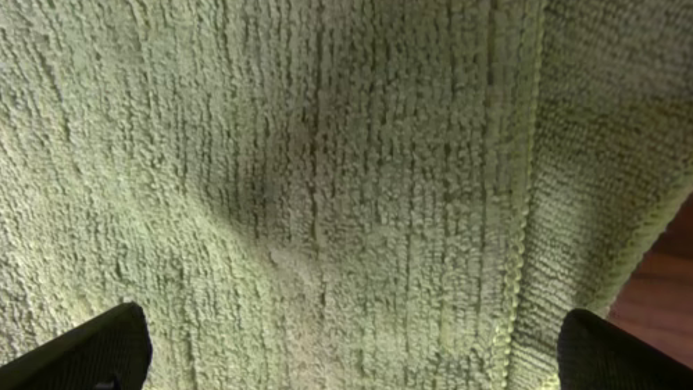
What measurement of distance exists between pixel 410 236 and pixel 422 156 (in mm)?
20

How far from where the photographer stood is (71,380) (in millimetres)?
72

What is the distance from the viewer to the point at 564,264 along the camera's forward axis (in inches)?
4.20

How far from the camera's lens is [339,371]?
0.13 m

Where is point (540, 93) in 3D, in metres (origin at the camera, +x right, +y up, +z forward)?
(0.042, 0.022, 0.096)

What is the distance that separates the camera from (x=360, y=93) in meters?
0.10

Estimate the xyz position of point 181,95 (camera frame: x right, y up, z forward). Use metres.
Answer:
(-0.043, 0.026, 0.117)

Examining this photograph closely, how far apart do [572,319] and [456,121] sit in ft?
0.16

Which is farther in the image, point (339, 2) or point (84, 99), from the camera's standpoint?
point (84, 99)

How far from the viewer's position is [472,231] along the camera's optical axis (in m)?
0.11

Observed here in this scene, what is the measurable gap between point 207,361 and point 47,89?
95 mm

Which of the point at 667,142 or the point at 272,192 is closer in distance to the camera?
the point at 667,142

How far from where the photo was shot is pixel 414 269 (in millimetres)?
113

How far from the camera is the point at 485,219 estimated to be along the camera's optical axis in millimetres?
105

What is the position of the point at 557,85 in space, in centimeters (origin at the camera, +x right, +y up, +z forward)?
(4.5, 2.4, 9.5)

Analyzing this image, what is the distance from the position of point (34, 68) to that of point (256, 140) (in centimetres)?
6.8

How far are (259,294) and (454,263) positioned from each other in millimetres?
59

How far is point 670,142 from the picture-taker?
3.69 inches

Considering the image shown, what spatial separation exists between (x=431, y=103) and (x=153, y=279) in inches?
4.01

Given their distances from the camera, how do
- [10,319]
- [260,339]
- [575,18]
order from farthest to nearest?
[10,319] > [260,339] > [575,18]

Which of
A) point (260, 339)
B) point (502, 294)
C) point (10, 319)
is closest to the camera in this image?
point (502, 294)

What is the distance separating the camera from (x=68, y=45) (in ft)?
0.39

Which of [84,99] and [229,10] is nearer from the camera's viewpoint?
[229,10]
